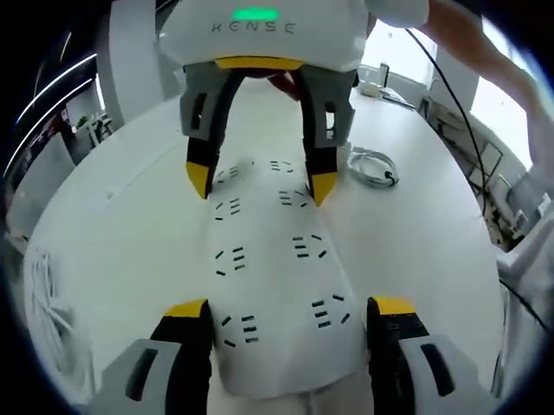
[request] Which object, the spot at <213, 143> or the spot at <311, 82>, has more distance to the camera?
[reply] That's the spot at <213, 143>.
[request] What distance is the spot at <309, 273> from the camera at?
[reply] Somewhere near 0.104 m.
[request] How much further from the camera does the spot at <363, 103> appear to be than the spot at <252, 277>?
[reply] Looks like 0.379 m.
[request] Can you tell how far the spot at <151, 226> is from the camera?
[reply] It's roughly 0.160 m from the lens.
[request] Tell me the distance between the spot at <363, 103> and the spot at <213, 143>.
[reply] It's about 0.579 m.
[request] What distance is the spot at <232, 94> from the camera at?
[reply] Somewhere near 0.092 m.
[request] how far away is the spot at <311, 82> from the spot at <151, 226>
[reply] Straight line: 0.198 m.
